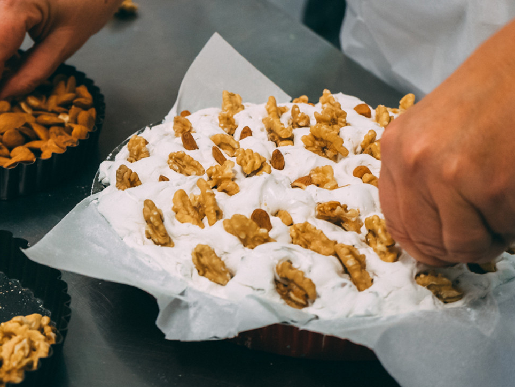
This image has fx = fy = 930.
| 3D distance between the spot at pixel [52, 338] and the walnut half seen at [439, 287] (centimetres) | 21.5 |
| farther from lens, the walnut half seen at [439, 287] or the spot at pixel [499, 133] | walnut half seen at [439, 287] |
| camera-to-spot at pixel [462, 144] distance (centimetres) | 43.9 |
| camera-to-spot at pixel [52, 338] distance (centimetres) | 51.1 |
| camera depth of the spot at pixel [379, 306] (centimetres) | 49.9 |
